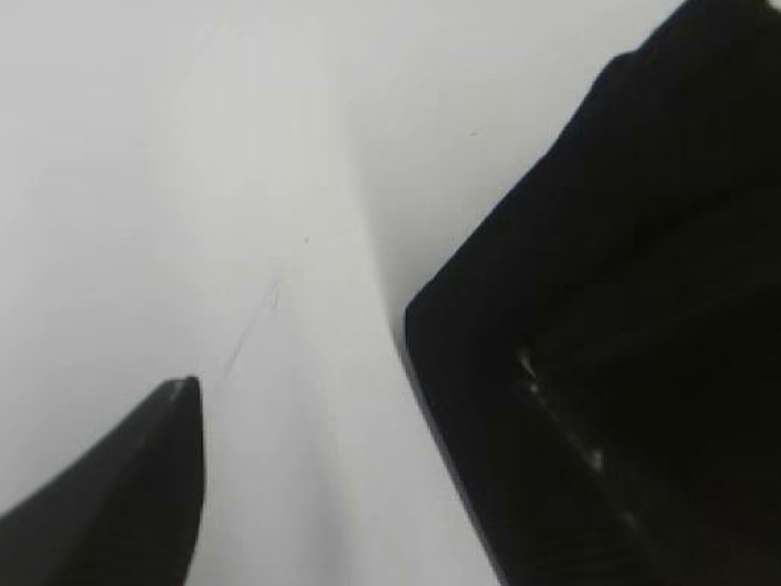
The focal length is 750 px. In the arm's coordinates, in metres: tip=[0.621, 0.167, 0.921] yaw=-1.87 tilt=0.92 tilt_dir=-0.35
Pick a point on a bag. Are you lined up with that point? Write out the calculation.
Bag: at (707, 122)
Going straight down, the gripper lands at: (313, 565)
Error right in the picture ≈ 0.065 m
Error up in the picture ≈ 0.057 m
Picture right, in the arm's axes = (cos(yaw), sin(yaw)) = (cos(-1.87), sin(-1.87)) = (-0.295, -0.956)
Picture up, in the arm's axes = (-sin(yaw), cos(yaw)) = (0.956, -0.295)
Move = error right · picture right + error up · picture up = 0.065 · (-0.295, -0.956) + 0.057 · (0.956, -0.295) = (0.035, -0.079) m
Goal = tip + move = (0.621, 0.167) + (0.035, -0.079) = (0.656, 0.088) m
Distance to move = √(0.035² + (-0.079)²) = 0.086 m
Lined up (within 0.02 m)? 0.086 ≥ 0.02, so no
